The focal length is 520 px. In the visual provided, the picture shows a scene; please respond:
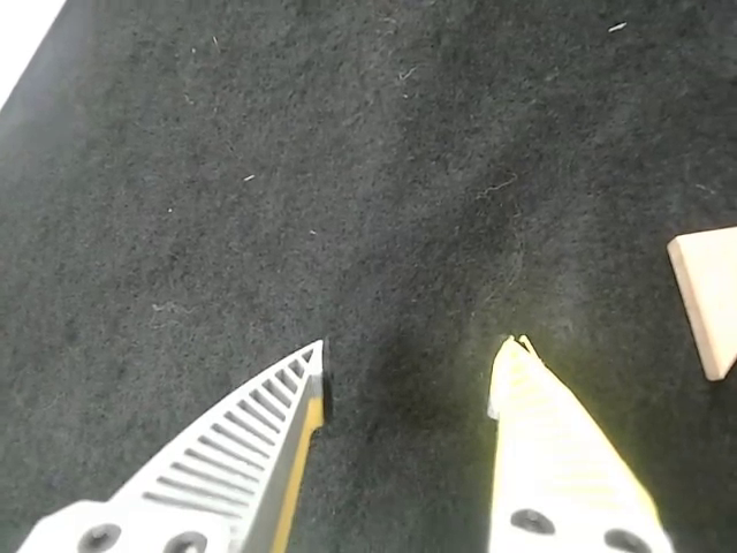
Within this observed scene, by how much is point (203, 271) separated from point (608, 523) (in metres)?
0.12

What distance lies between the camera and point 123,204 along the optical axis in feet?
0.53

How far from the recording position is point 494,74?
14.9cm

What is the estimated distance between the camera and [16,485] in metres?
0.15

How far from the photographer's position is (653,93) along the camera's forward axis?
0.14 metres

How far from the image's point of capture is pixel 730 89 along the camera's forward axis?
0.454 feet

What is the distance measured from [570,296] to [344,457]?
72mm

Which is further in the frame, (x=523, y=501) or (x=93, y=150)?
(x=93, y=150)

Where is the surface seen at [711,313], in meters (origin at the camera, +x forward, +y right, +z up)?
(0.120, 0.081, -0.010)

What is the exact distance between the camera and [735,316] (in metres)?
0.12

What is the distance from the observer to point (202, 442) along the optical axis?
0.302 feet

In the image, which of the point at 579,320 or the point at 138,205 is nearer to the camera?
the point at 579,320

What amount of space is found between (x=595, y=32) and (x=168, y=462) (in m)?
0.15

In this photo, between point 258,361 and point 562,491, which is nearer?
point 562,491

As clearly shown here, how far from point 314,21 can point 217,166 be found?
0.177 ft

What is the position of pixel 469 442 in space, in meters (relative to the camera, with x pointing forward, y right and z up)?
(0.134, 0.029, -0.044)

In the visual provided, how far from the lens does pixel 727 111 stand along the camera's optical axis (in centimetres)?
13.8

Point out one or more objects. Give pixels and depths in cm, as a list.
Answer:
- black cloth (346, 138): 15.2 cm
- plain wooden triangle (706, 300): 12.1 cm
